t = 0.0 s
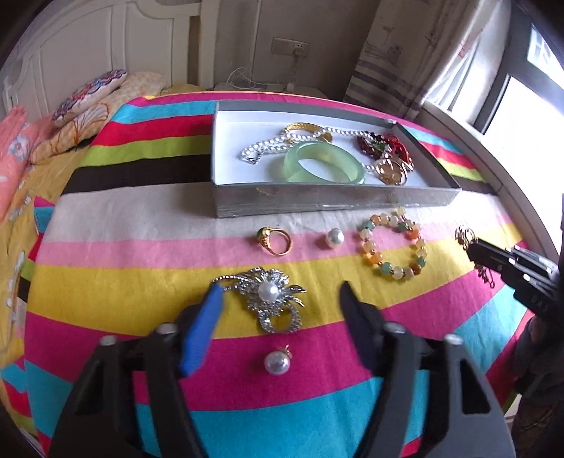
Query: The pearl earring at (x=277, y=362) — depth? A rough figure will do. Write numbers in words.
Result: ten centimetres
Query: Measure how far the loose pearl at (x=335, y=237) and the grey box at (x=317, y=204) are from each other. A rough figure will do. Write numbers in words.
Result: three centimetres
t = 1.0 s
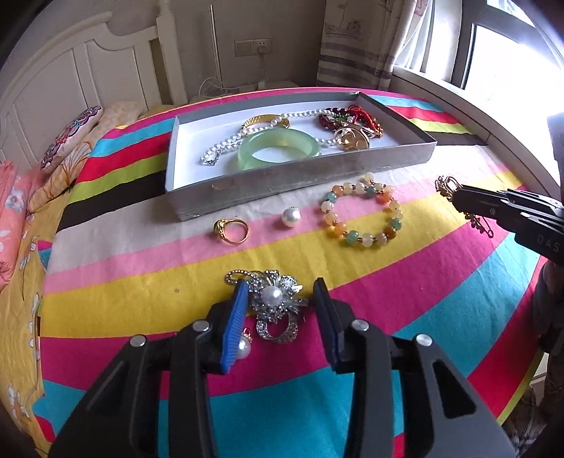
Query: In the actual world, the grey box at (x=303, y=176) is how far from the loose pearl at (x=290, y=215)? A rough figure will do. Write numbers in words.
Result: four centimetres
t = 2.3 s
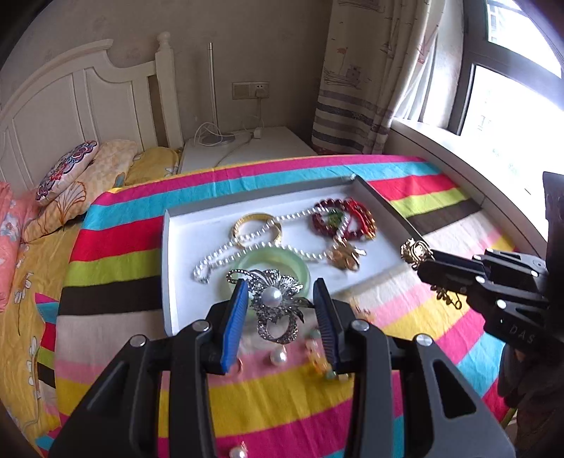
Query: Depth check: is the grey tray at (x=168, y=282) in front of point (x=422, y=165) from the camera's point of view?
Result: yes
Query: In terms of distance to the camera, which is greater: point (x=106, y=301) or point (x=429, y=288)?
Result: point (x=429, y=288)
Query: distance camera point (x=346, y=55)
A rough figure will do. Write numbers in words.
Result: fifty-eight centimetres
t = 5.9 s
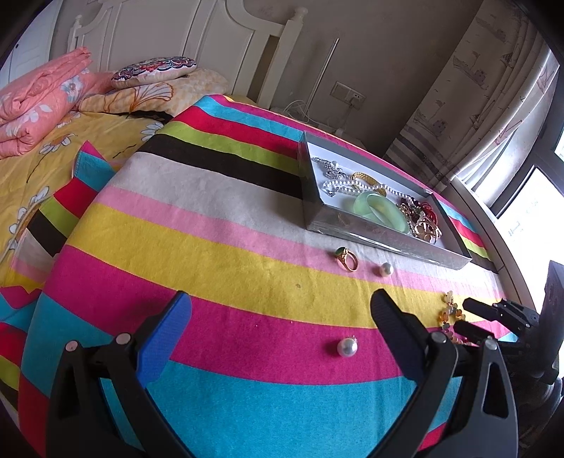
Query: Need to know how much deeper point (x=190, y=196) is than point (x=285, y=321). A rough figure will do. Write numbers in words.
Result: four centimetres
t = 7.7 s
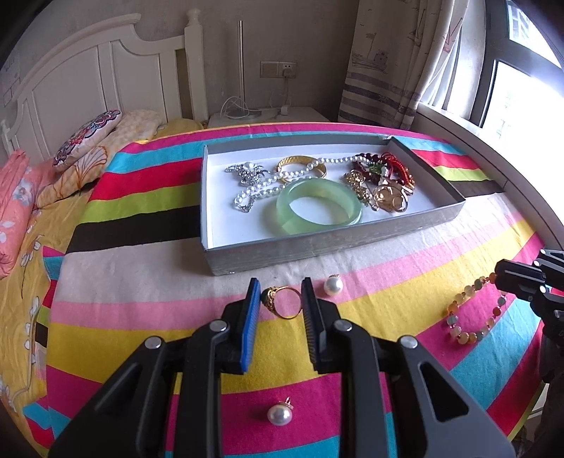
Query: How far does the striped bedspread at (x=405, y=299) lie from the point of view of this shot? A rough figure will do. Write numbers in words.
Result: fourteen centimetres
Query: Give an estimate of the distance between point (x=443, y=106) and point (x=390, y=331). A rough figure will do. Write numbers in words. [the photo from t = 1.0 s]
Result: sixty-three centimetres
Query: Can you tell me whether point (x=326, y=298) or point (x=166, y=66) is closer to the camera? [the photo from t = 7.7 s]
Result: point (x=326, y=298)
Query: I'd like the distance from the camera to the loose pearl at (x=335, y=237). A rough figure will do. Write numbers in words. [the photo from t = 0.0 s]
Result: fifteen centimetres
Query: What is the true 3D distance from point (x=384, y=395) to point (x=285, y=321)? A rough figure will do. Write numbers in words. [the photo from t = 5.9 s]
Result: ten centimetres
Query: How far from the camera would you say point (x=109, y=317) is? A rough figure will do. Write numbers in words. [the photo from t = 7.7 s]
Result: twelve centimetres
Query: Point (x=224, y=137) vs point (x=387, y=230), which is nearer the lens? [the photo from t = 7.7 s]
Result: point (x=387, y=230)
